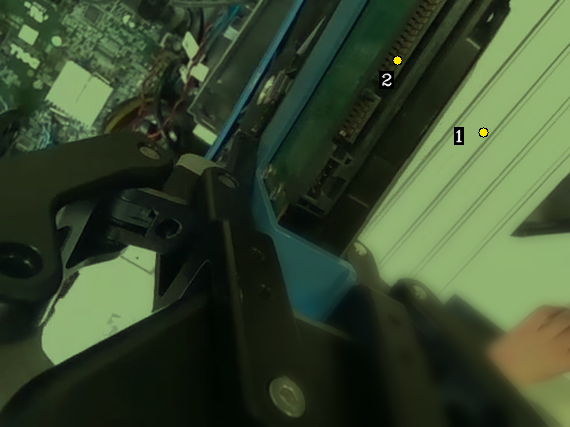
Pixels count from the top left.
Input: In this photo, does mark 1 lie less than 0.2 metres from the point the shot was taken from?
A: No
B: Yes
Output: A
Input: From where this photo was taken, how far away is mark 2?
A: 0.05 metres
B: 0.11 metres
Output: B
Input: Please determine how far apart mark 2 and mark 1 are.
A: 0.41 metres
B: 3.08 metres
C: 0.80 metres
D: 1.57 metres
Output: A
